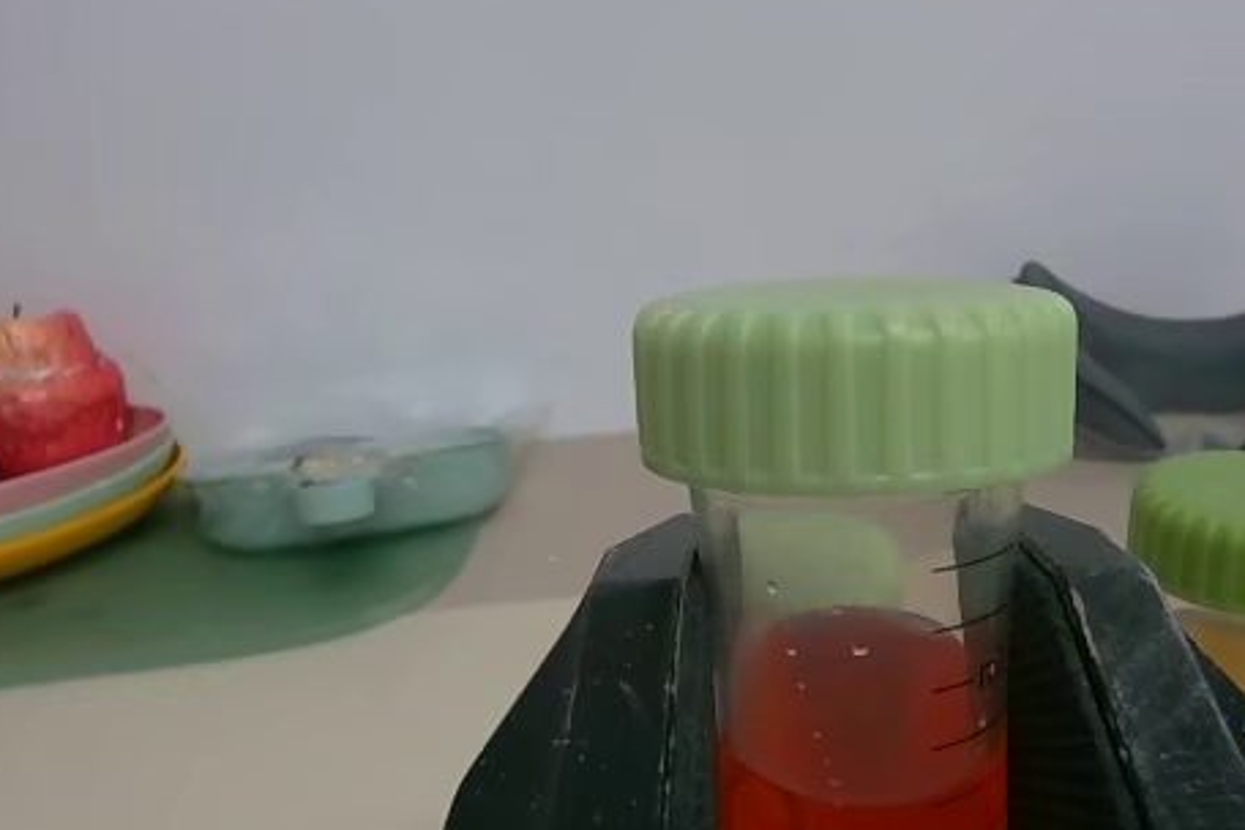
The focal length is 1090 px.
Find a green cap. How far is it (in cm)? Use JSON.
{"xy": [809, 389], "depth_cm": 7.1}
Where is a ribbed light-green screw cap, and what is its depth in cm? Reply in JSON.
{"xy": [1240, 533], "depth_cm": 14.0}
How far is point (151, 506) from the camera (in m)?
0.470
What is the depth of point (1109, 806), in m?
0.062
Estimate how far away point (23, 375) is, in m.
0.462
